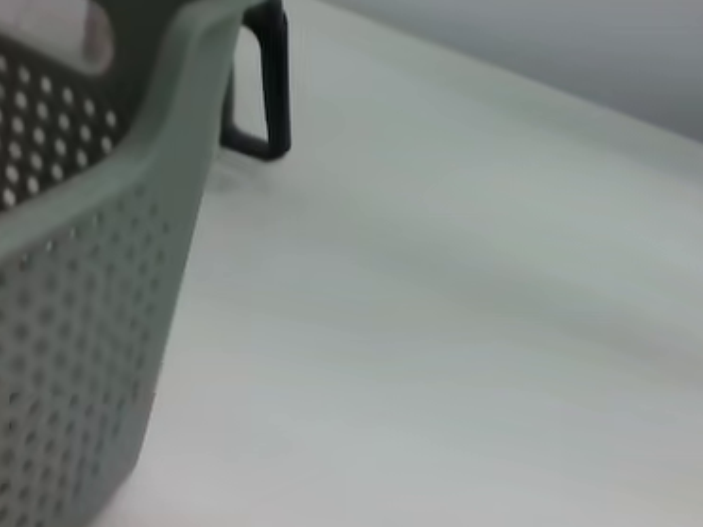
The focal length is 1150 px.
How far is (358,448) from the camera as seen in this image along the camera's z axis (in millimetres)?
474

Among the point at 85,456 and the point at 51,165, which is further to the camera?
the point at 51,165

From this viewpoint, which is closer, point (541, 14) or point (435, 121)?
point (435, 121)

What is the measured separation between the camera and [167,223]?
0.349m

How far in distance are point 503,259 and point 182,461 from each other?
263 mm

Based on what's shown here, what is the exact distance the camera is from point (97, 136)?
0.414 m

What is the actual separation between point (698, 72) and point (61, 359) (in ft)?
2.373

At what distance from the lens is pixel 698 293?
2.180 feet

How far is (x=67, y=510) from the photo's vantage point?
369 millimetres

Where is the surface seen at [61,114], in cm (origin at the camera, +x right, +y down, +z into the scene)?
(-10.5, -5.4, 41.9)

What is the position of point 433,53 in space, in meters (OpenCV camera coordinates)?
(0.065, -0.167, 0.910)

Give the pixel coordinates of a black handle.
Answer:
(261, 82)

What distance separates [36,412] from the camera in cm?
31.7

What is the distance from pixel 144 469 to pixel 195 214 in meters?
0.115

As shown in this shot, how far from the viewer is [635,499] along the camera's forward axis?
489mm

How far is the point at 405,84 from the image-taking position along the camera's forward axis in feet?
2.760

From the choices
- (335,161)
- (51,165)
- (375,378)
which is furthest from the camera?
(335,161)

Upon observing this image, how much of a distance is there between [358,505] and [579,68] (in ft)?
1.946
